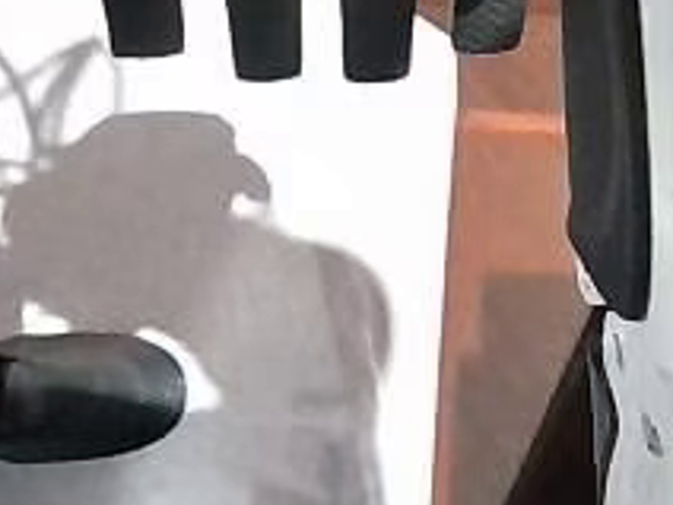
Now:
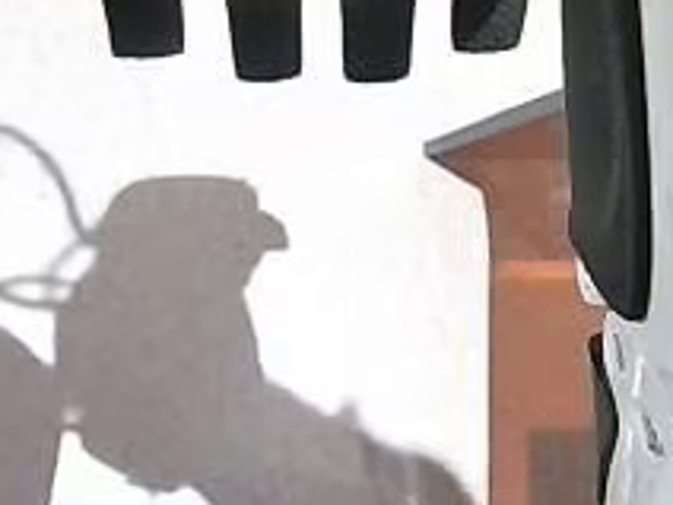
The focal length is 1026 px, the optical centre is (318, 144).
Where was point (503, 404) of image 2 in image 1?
[462, 243]
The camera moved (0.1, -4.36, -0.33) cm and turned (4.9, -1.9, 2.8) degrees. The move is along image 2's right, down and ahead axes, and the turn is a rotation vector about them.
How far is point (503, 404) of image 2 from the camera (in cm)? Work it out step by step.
Match in image 1: (462, 243)
Lens distortion: small
Corrected for the turn = (462, 243) rotated by (-4.9, 1.9, -2.8) degrees = (506, 325)
Disparity in y = 325 - 404 = -79 px
Pixels from centre = 325 - 144 = 181 px
Depth = (focal length × move down - pixels from centre × move ahead) / disparity = (1026 × (-4.36) - 181 × (-0.33)) / (-79) = (-4473.36 - (-59.73)) / (-79) = -4413.63 / (-79) = 55.9 cm
